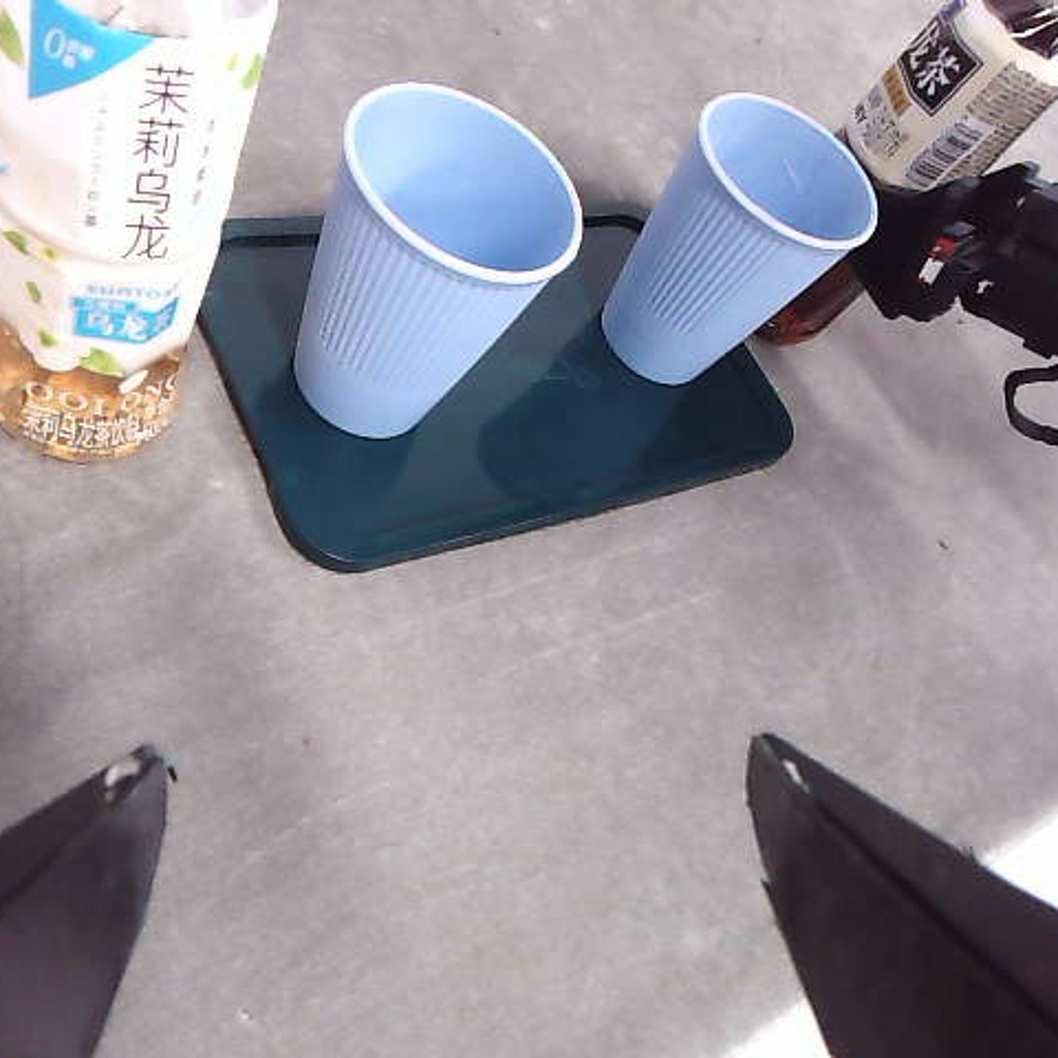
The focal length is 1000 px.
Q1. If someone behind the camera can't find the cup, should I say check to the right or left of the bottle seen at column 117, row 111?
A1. right

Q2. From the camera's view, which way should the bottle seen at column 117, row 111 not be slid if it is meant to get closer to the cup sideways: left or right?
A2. left

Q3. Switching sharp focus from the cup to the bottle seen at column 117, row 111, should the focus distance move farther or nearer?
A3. nearer

